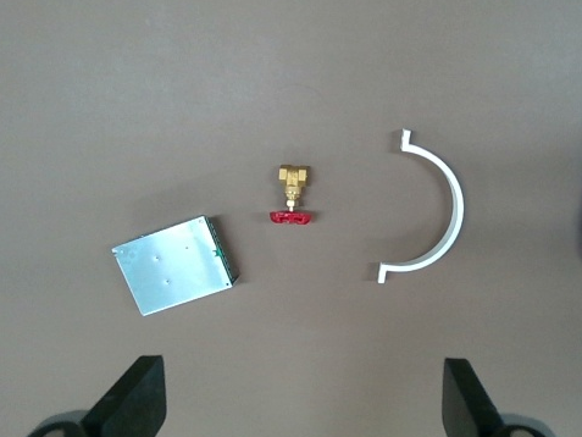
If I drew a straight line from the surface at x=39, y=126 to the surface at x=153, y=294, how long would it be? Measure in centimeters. Approximately 26.4 cm.
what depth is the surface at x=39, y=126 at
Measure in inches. It's about 25.1 in away.
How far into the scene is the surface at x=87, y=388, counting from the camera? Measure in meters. That's 0.715 m.
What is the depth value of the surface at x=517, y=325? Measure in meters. 0.619 m.
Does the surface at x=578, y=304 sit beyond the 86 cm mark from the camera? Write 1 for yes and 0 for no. 0
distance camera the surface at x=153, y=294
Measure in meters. 0.630 m or so.
